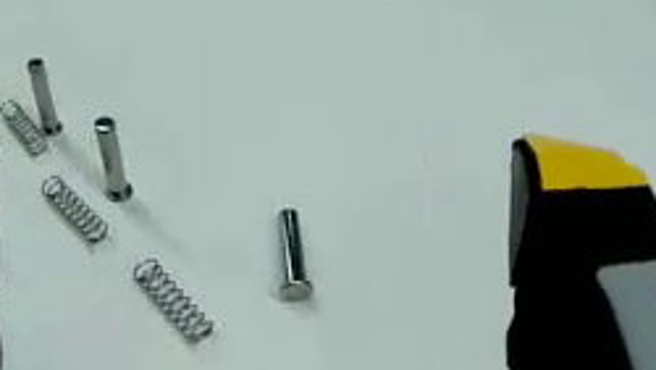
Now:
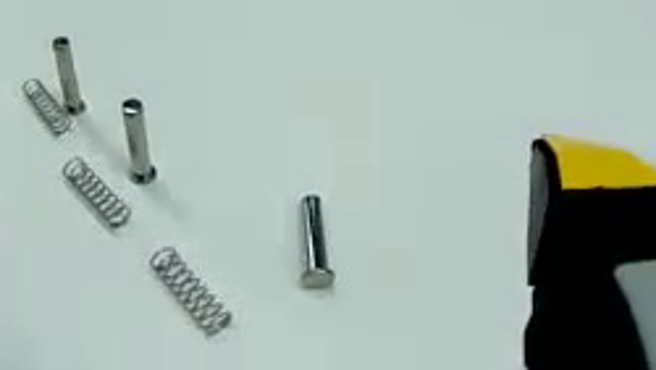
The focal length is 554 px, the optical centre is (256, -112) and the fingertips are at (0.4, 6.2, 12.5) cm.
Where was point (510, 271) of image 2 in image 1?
[491, 274]
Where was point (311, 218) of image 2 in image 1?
[289, 232]
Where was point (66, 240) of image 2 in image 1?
[47, 255]
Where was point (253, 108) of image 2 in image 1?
[228, 126]
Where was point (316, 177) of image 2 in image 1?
[291, 192]
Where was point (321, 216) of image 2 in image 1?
[299, 229]
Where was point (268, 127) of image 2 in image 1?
[244, 143]
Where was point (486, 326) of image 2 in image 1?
[467, 333]
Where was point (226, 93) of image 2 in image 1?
[202, 111]
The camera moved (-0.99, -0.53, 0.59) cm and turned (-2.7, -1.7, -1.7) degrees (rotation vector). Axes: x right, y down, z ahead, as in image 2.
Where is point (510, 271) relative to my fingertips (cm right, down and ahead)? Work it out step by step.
Same point in image 1: (491, 274)
Lens distortion: too large to triangulate
Estimated depth: about 21.9 cm
Right of the camera: about 13.5 cm
Down from the camera: about 20.4 cm
Offset = (right, down, depth) - fingertips = (13.5, 20.4, 21.9) - (0.4, 6.2, 12.5) = (13.1, 14.2, 9.4) cm
Between the fingers? no
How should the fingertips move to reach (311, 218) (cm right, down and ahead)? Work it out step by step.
Same point in image 1: (289, 232)
Lens distortion: too large to triangulate
Estimated depth: about 26.1 cm
Right of the camera: about 3.0 cm
Down from the camera: about 17.9 cm
Offset = (right, down, depth) - fingertips = (3.0, 17.9, 26.1) - (0.4, 6.2, 12.5) = (2.6, 11.7, 13.6) cm
Between the fingers? no
